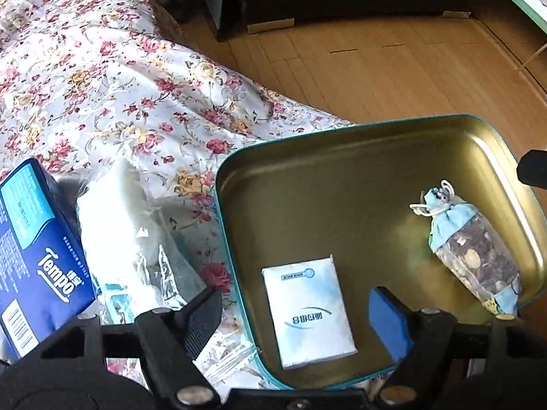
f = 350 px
Counting objects from the left edge of the photo, would the small white tissue packet at (308, 317) be counted before the blue drawstring sachet at (471, 248)? yes
Switching this landscape shot to portrait by rotating it 90 degrees to the left, is the small white tissue packet at (308, 317) above or below the blue drawstring sachet at (471, 248)? below
